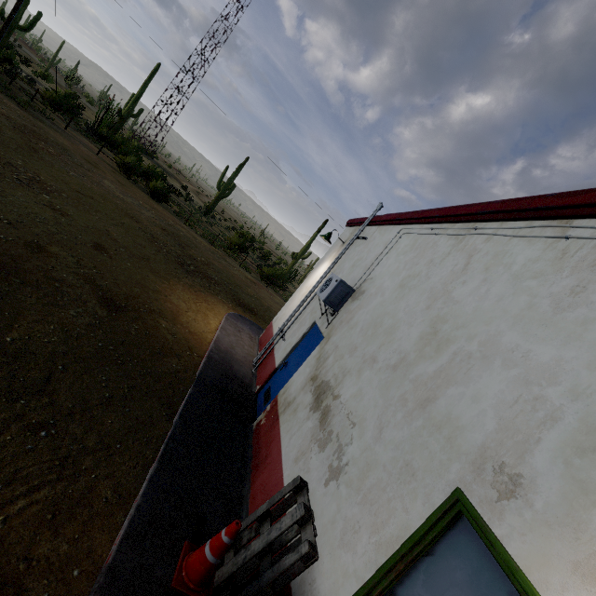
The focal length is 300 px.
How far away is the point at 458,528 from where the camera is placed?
1.90 metres

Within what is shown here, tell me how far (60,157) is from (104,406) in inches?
555

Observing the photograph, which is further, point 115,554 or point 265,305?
point 265,305

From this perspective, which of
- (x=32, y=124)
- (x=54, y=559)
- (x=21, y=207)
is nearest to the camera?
(x=54, y=559)

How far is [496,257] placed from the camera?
3076mm

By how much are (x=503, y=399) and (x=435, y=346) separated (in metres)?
0.91

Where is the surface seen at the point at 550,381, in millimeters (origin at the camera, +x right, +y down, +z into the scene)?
(1644, 542, 1938)

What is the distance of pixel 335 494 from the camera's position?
2.86 meters

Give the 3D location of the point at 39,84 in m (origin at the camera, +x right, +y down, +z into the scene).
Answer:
(-31.52, -26.07, 36.34)

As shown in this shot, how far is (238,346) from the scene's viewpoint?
27.9 feet

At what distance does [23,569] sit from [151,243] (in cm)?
1039

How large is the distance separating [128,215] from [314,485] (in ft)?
42.0

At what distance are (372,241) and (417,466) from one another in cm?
515

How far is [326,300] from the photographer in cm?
555

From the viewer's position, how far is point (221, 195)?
126 feet

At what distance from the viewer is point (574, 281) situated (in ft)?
7.32

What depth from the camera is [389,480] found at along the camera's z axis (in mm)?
2463

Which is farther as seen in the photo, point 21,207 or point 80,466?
point 21,207

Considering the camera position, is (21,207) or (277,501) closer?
(277,501)

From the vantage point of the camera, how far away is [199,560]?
9.32 feet

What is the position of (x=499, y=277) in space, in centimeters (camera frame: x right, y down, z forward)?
(195, -20, 288)

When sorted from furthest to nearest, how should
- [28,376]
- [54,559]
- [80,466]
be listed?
1. [28,376]
2. [80,466]
3. [54,559]

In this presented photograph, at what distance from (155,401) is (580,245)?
5326 millimetres
